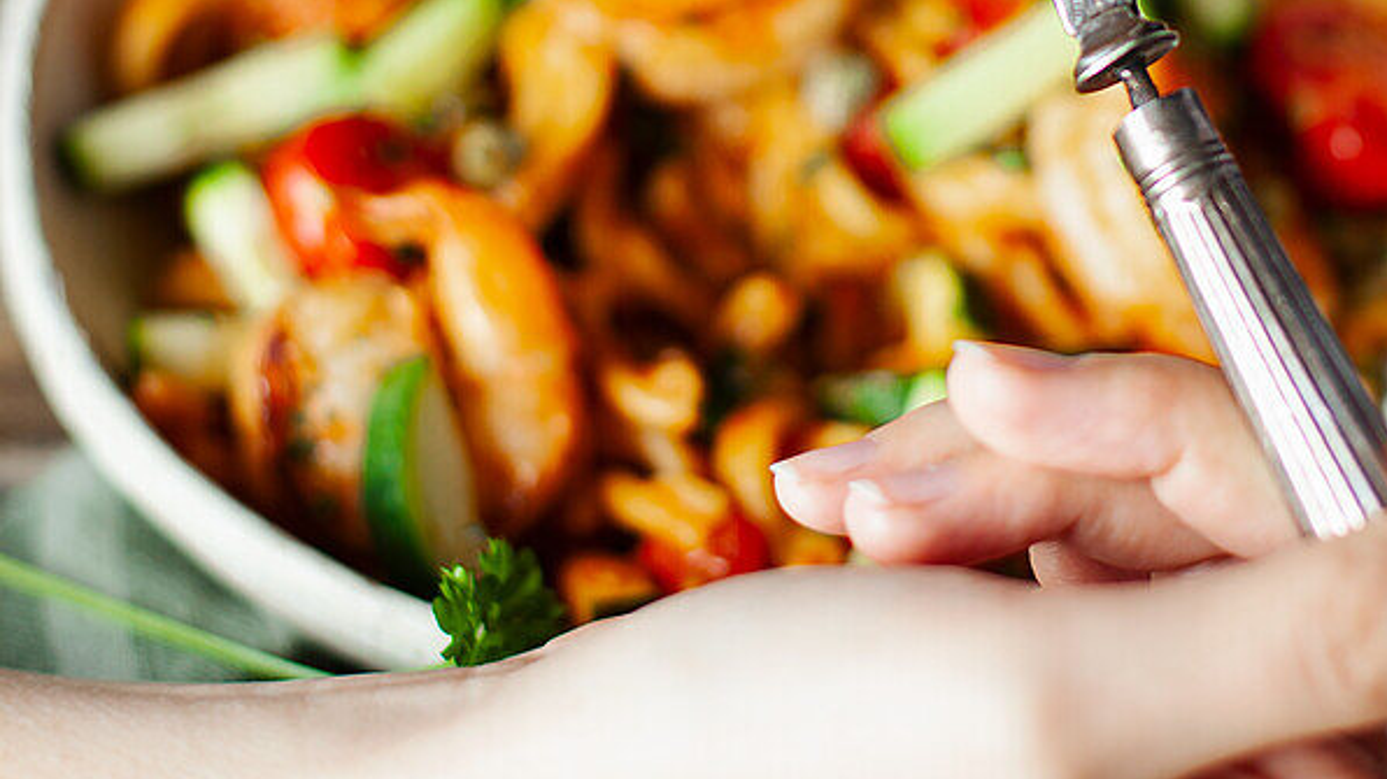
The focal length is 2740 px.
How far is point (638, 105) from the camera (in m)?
0.43
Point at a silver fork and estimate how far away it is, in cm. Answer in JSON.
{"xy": [1220, 224], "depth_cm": 27.2}
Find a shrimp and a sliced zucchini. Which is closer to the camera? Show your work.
Shrimp: pixel (499, 345), depth ≈ 36.4 cm
Sliced zucchini: pixel (301, 84), depth ≈ 42.2 cm
Depths: 36.4 < 42.2
Closer: shrimp
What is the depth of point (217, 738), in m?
0.30
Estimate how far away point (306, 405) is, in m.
0.36
